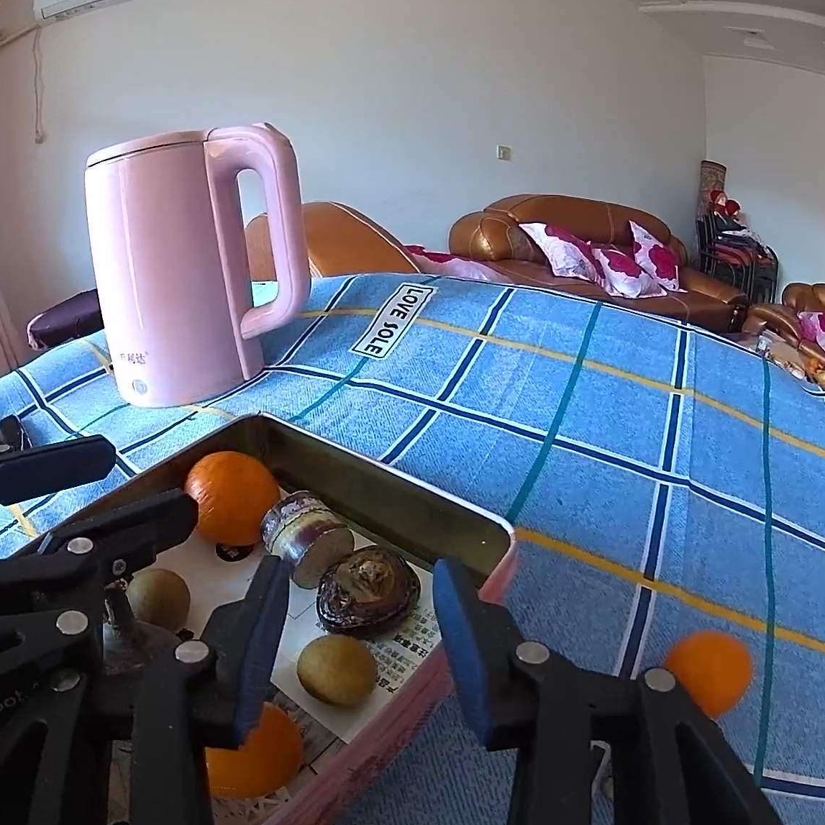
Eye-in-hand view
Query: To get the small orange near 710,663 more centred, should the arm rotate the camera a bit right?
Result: Yes.
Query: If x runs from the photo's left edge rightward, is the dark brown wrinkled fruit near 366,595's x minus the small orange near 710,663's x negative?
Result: Yes.
